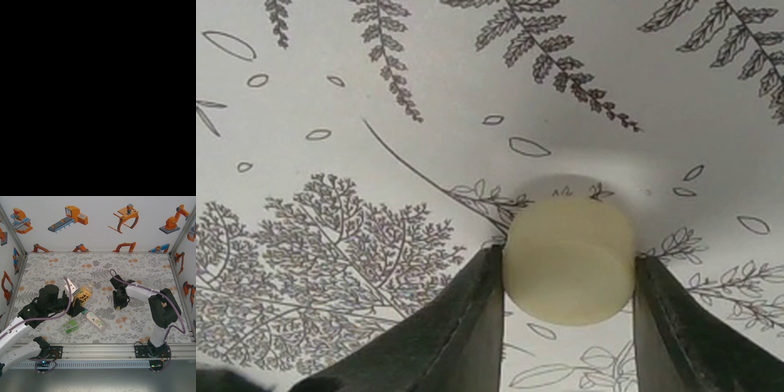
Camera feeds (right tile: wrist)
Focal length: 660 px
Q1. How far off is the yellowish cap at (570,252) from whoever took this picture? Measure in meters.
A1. 0.136m

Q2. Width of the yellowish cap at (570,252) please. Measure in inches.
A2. 1.1in

